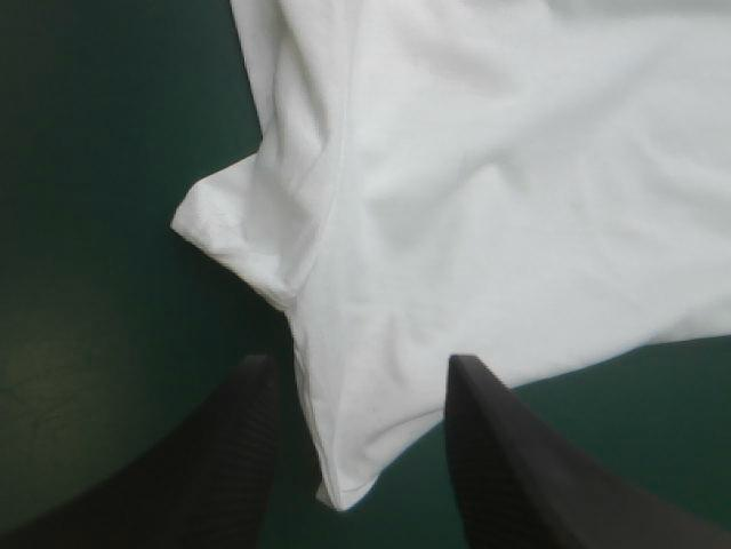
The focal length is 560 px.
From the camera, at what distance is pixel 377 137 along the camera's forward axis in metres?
0.244

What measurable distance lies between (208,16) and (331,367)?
6.10 inches

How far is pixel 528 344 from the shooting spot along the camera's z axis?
0.254 m

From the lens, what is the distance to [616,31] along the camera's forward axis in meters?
0.260

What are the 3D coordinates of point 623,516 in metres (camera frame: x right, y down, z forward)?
(0.030, 0.031, 0.065)

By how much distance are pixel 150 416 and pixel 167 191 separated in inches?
3.69

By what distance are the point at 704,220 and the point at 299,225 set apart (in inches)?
7.47

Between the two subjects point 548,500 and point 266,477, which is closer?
point 548,500

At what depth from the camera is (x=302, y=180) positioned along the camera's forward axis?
21.4 centimetres

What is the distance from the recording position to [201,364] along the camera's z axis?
0.781 feet

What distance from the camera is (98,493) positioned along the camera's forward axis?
0.070 metres

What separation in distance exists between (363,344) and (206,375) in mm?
68

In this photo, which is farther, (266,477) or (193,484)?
(266,477)

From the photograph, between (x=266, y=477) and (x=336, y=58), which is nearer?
(x=266, y=477)

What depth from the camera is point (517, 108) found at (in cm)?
25.4

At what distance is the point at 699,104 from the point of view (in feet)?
0.870

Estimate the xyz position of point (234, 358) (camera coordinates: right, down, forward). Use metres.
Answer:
(-0.053, 0.048, 0.240)

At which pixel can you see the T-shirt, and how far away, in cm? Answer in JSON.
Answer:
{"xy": [343, 456], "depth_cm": 22.0}
